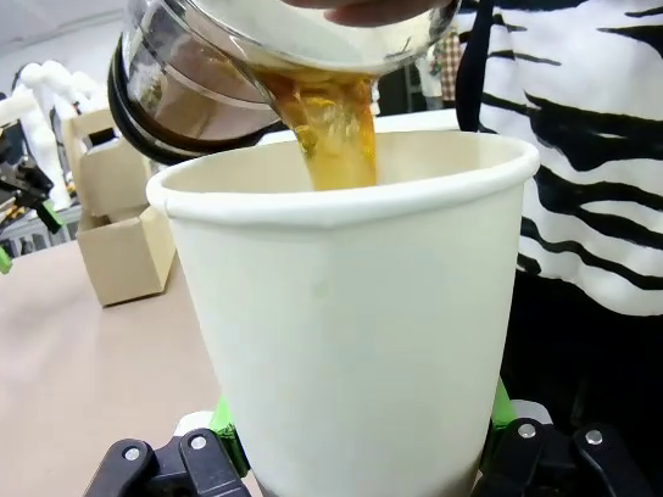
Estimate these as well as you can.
Estimate how far the cup at (349, 344) lies from the point at (529, 452) in the physical scene. [m]
=> 0.051
i need the depth for the point at (291, 292)
[m]
=> 0.062
Which is closer to where the photo was taken from, the point at (167, 458) or the cup at (349, 344)?
=> cup at (349, 344)
Camera distance of the point at (492, 268)? [m]
=> 0.068
